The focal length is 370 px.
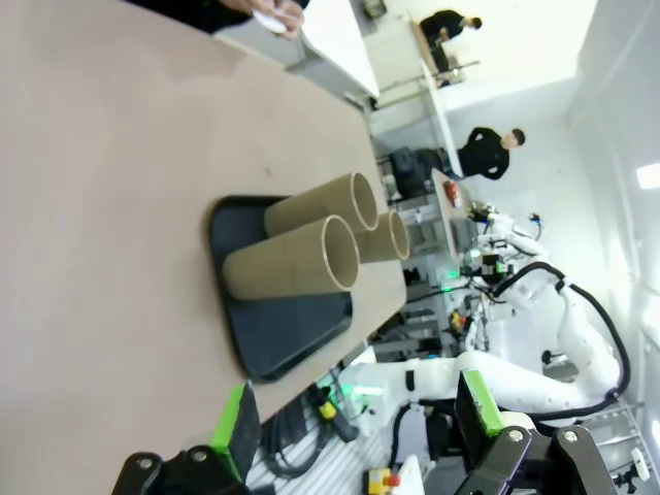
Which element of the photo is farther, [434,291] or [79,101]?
[434,291]

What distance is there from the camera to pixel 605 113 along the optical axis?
291.9 cm

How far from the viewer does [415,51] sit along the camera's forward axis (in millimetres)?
3989

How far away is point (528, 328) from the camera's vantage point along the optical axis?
2244 mm

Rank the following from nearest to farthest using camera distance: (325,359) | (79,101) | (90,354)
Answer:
(90,354) < (79,101) < (325,359)

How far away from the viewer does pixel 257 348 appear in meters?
0.495

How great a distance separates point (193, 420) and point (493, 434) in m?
0.374

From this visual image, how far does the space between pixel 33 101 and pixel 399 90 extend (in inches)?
165.85

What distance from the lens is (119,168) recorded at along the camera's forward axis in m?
0.355

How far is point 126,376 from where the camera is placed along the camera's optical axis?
1.040ft

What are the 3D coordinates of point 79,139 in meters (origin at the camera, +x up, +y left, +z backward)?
(0.116, 0.257, -0.313)

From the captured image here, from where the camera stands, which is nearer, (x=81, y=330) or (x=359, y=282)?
(x=81, y=330)

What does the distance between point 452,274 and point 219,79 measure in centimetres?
227.1

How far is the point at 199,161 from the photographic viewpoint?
0.469 metres

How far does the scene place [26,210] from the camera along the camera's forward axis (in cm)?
25.4

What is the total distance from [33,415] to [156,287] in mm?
194

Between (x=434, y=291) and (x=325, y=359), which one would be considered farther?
(x=434, y=291)

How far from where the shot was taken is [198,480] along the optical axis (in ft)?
0.270

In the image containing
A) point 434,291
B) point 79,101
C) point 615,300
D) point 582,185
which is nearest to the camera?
point 79,101

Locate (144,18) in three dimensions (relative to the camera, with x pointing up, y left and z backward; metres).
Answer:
(0.326, 0.258, -0.402)

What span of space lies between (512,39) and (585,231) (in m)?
2.607

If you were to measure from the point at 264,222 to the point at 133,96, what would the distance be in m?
0.271

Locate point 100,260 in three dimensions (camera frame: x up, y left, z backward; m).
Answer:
(-0.007, 0.225, -0.320)
